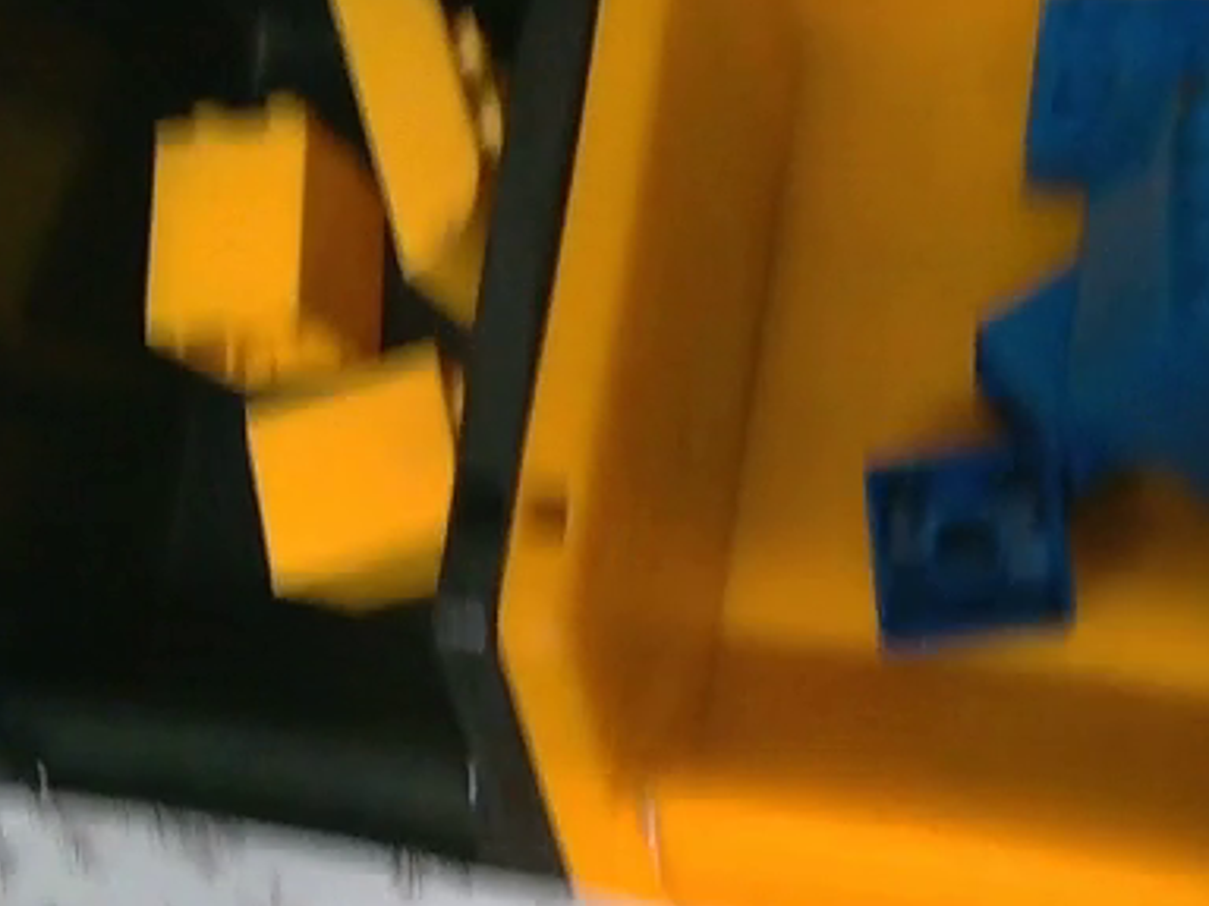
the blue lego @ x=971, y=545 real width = 3 cm
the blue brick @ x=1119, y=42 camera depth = 21 cm
